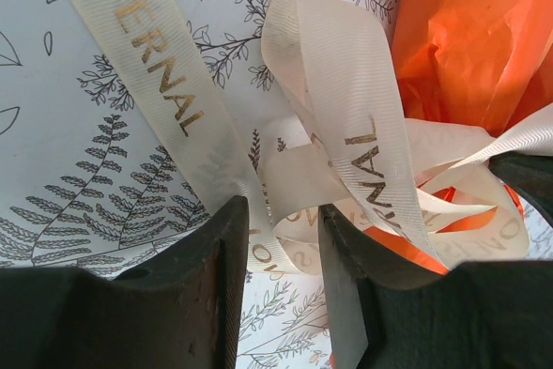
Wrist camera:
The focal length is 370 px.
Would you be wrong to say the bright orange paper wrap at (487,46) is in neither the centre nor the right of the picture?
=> yes
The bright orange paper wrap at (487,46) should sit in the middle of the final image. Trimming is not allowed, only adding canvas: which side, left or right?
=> right
